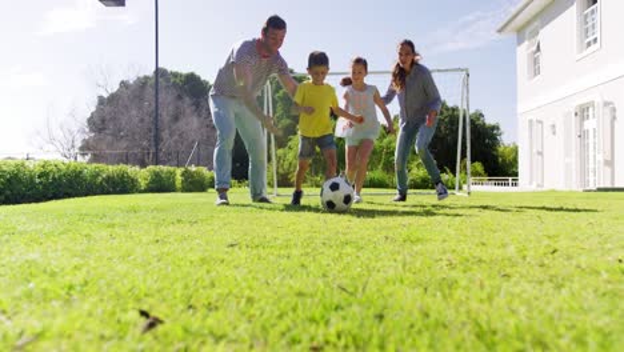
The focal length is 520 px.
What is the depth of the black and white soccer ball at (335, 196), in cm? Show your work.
Endpoints: (337, 176), (337, 212)
True size: about 33.3 cm
Size in pixels = 212 - 176 = 36 px
Distance = focal length * true size / size in pixels = 520 * 33.3 / 36 = 481.0 cm
